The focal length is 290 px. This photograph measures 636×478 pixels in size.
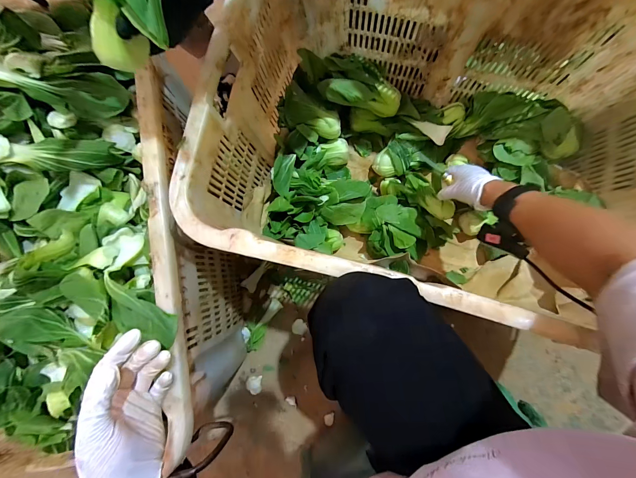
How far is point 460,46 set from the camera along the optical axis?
495mm

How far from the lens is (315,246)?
1.840 feet

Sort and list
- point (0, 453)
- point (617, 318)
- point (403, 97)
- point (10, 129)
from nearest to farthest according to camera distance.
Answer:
point (617, 318), point (10, 129), point (0, 453), point (403, 97)

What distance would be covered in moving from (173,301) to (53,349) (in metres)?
0.236

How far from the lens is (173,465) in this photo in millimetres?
320

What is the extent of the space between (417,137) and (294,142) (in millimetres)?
263

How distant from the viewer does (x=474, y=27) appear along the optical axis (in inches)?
17.83

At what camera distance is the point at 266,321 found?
68.2 centimetres

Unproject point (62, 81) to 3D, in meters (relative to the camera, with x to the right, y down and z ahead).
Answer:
(-0.337, -0.207, 0.378)

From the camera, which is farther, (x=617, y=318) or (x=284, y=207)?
(x=284, y=207)

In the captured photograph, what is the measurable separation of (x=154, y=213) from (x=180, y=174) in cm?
5.8

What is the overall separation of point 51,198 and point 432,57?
65.8 cm

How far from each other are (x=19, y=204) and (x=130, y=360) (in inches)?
10.70

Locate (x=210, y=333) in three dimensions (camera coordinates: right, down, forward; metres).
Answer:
(-0.179, 0.156, 0.477)

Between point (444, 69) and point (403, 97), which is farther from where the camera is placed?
point (403, 97)

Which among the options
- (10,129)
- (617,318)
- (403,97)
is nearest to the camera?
(617,318)

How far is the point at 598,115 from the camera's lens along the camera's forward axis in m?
0.532

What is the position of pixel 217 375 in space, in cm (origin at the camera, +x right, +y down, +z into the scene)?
(-17.0, 23.0, 48.5)

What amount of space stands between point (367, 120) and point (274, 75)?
226 mm

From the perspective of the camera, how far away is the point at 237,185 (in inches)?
20.15

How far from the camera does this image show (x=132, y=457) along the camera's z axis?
9.76 inches

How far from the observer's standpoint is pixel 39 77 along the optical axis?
373 mm

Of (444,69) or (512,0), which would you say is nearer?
(512,0)
